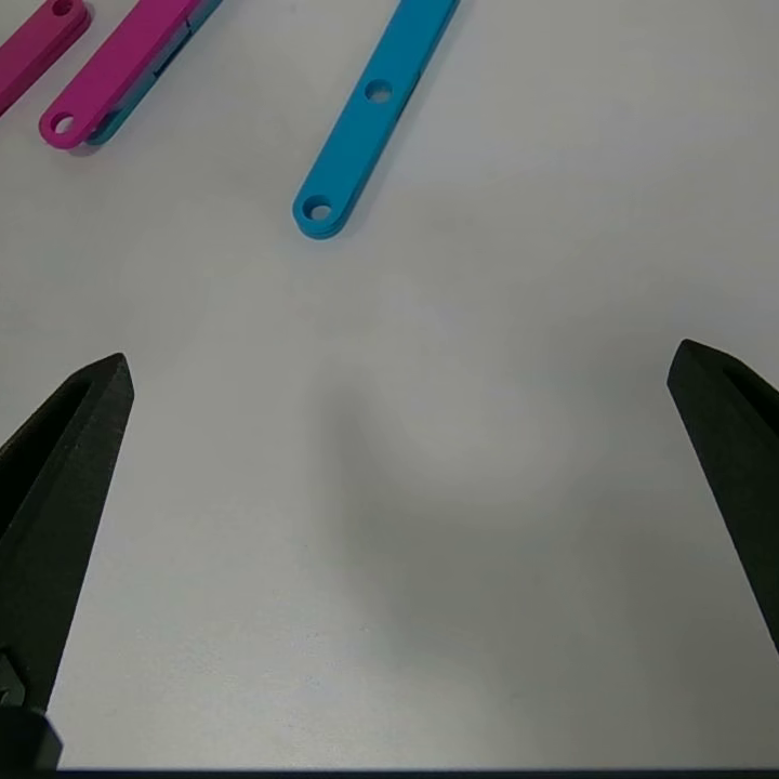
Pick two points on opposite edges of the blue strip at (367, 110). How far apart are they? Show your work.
Physical size ≈ 1.9 cm
Opposite edges: (348, 100), (395, 125)
Size in the image = √((395 - 348)² + (125 - 100)²) = 53 px
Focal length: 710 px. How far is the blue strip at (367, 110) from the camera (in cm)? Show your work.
Depth = focal length × physical size / size in the image = 710 × 1.9 / 53 = 25.5 cm
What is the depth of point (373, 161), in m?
0.24
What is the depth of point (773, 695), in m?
0.18
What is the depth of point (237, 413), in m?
0.23
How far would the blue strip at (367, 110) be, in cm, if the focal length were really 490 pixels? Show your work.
Depth = focal length × physical size / size in the image = 490 × 1.9 / 53 = 17.6 cm
